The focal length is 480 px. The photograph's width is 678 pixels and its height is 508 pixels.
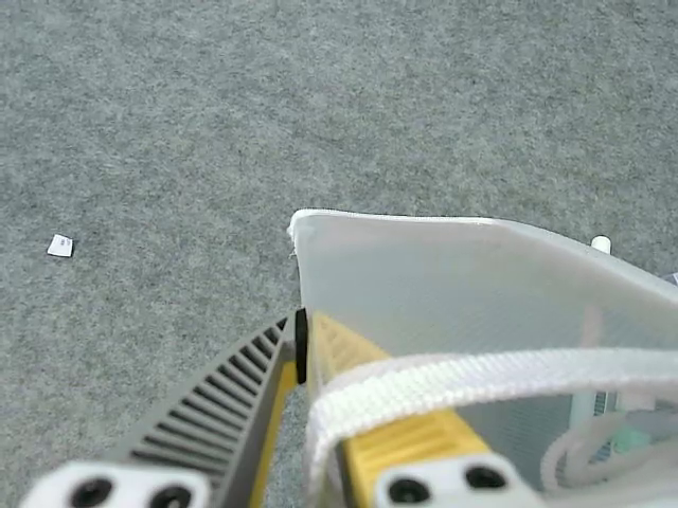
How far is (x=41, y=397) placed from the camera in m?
0.269

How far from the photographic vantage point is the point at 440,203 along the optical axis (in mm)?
308

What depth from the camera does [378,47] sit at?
348mm

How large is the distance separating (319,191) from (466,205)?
95 mm

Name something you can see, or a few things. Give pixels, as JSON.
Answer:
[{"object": "pouch", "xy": [456, 287]}, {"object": "white webbing band", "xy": [477, 375]}]

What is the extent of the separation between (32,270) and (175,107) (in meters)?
0.137

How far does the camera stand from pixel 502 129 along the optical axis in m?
0.326

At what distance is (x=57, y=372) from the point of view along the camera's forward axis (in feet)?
0.896

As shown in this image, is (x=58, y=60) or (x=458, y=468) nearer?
(x=458, y=468)

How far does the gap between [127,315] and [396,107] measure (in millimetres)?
220

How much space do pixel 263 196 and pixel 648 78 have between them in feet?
0.940

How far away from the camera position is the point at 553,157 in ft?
1.049

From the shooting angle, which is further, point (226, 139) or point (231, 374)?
point (226, 139)

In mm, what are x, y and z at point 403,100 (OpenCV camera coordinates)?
(46, -109, 333)

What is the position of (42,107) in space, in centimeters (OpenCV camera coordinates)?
(-19.9, -10.1, 32.5)

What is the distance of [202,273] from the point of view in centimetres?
29.1

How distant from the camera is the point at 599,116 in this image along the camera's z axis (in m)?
0.330

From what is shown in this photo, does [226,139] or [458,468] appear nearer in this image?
[458,468]
